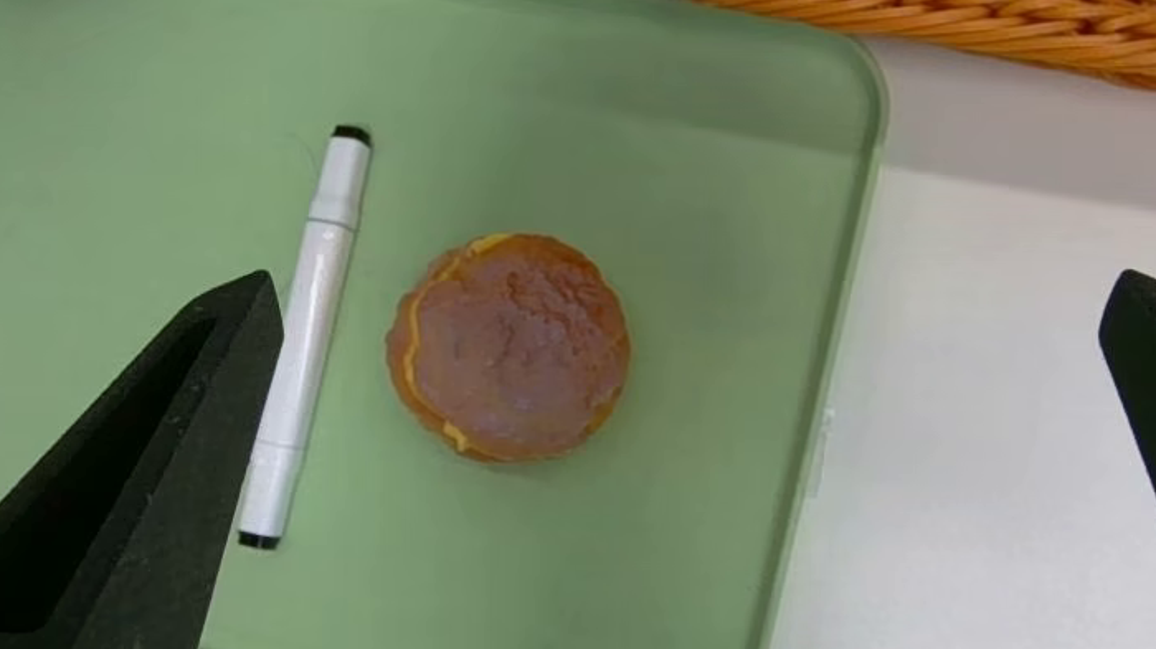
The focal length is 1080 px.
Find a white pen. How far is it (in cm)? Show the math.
Location: (332, 212)
Edges: (255, 545), (354, 127)
Size in the image = sqrt((354 - 255)^2 + (545 - 127)^2) = 430 px
Real size: about 15.3 cm
Depth = focal length * real size / size in the image = 1080 * 15.3 / 430 = 38.4 cm
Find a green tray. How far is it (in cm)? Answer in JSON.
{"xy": [501, 613], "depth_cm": 36.2}
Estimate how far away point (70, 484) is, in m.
0.088
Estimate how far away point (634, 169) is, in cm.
38.2
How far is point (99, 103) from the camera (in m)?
0.429
